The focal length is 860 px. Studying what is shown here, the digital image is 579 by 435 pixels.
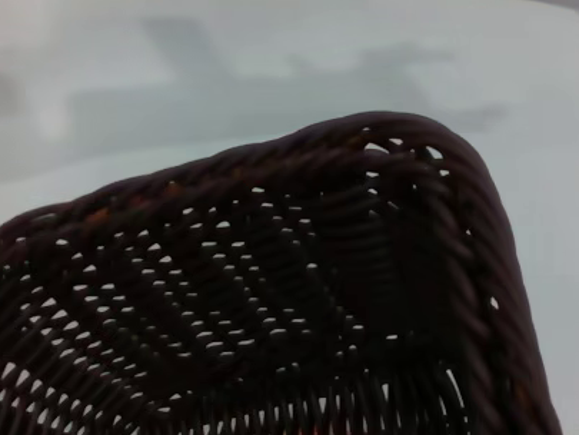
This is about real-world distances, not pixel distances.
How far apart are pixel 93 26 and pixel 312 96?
0.166 meters

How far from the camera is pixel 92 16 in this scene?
64.7 centimetres

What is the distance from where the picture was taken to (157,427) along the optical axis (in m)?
0.416

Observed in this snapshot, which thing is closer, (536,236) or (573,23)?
(536,236)

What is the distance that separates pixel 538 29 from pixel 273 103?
0.862ft

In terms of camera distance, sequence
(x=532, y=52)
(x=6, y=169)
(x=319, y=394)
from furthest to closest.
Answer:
1. (x=532, y=52)
2. (x=6, y=169)
3. (x=319, y=394)

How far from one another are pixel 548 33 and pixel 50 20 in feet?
1.318

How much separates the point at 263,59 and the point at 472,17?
197 millimetres

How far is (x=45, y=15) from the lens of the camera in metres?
0.637

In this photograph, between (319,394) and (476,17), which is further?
(476,17)

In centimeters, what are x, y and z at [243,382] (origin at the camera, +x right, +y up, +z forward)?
(-2.2, -8.1, 41.9)

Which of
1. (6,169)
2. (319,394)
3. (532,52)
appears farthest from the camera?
(532,52)

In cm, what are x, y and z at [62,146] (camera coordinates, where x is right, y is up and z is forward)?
(-14.4, 4.5, 55.8)

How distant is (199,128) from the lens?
59.1 centimetres

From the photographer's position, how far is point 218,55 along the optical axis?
25.35 inches

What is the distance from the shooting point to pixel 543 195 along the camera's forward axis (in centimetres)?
60.6

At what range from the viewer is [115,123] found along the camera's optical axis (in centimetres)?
57.9

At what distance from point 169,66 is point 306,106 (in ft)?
0.333

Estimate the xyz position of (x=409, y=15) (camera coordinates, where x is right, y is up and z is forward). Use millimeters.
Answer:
(99, 165, 720)

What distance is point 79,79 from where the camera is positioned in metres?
0.601

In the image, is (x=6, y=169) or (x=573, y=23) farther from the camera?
(x=573, y=23)

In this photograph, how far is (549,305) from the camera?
54.0cm
